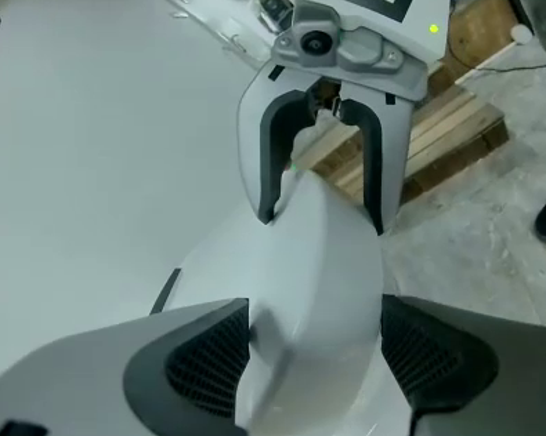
- Does pixel x=141, y=83 fall at a range of less than 600 mm from the camera? Return a boolean.
- False
- Of pixel x=425, y=206 and pixel x=246, y=355, which has the smaller depth? Reply in plain English.
- Pixel x=246, y=355 is nearer the lens.
- Camera distance of pixel x=429, y=88? Reply in plain English.
- Depth: 622 mm.
- For this image, is pixel x=396, y=68 less than 50 mm away from the camera? Return a boolean.
- False
- Work out how far pixel x=154, y=84 is from the camera's viewpoint. Reply in plain English.
- Estimated at 988 mm.
